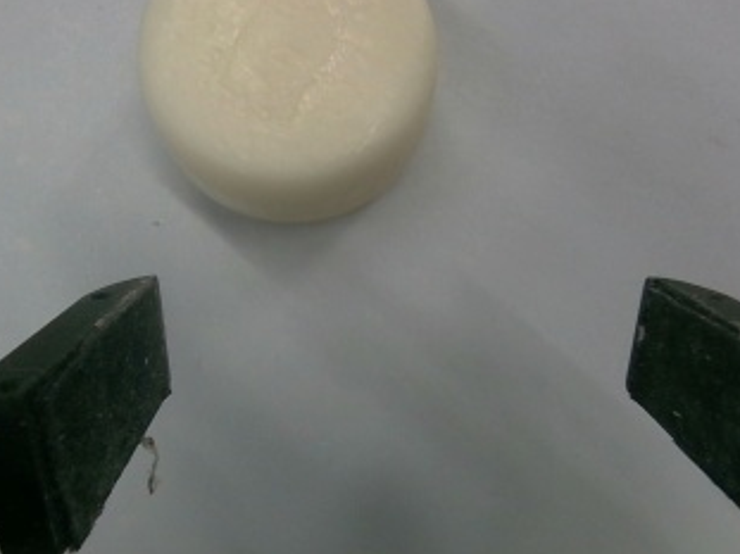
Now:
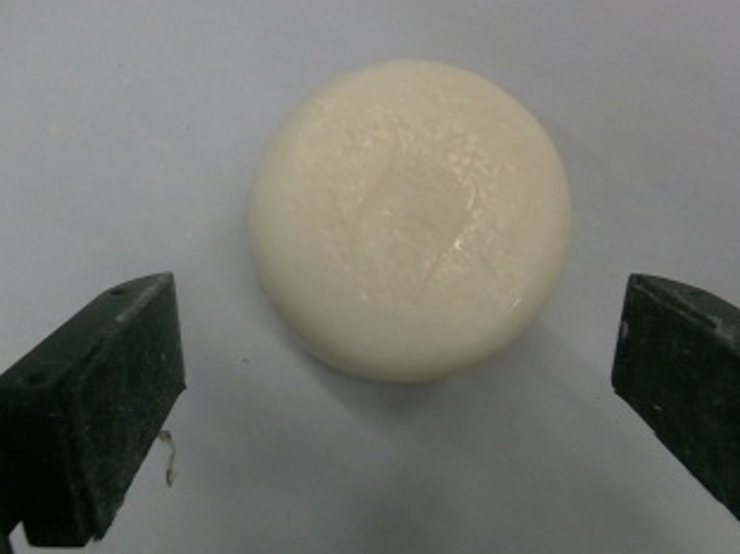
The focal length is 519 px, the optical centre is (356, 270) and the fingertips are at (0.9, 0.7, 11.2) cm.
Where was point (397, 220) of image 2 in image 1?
[270, 47]
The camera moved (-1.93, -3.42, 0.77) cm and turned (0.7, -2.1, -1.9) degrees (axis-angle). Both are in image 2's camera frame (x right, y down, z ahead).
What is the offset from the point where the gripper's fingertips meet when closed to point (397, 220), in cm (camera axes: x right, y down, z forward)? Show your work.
In image 1: (270, 47)
Lens distortion: small
Without the rotation = (270, 47) rotated by (-0.7, 2.1, 1.9) degrees = (297, 53)
Disparity in y = 53 − 220 = -167 px
Pixels from centre = 53 − 270 = -217 px
Depth = (focal length × move down − pixels from centre × move ahead) ÷ disparity = (519 × (-3.42) − (-217) × 0.77) ÷ (-167) = (-1774.98 − (-167.09)) ÷ (-167) = -1607.89 ÷ (-167) = 9.6 cm
Right of the camera = (x − centre x) × depth ÷ focal length = (397 − 356) × 9.6 ÷ 519 = 0.8 cm
Down from the camera = (y − centre y) × depth ÷ focal length = (220 − 270) × 9.6 ÷ 519 = -0.9 cm
From the fingertips = (right, down, depth) − fingertips = (0.8, -0.9, 9.6) − (0.9, 0.7, 11.2) = (-0.1, -1.6, -1.6) cm
Between the fingers? no
